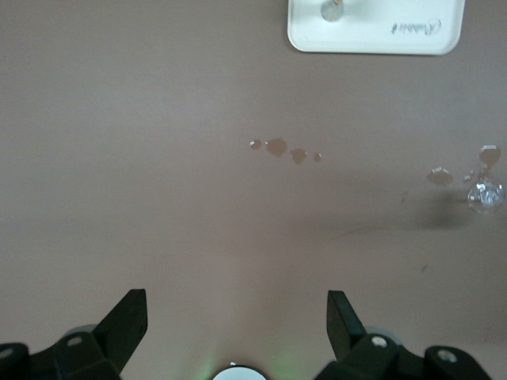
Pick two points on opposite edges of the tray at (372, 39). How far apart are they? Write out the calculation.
Real size ≈ 31.4 cm
Edge pixels: (287, 27), (461, 27)
Apparent size = 461 − 287 = 174 px
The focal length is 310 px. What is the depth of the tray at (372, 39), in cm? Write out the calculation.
Distance = focal length × real size ÷ apparent size = 310 × 31.4 ÷ 174 = 55.9 cm
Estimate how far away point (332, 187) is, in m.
0.617
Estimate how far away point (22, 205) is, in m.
0.640
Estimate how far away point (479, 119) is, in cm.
58.3
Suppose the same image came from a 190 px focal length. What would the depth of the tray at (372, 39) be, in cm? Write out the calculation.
Distance = focal length × real size ÷ apparent size = 190 × 31.4 ÷ 174 = 34.3 cm
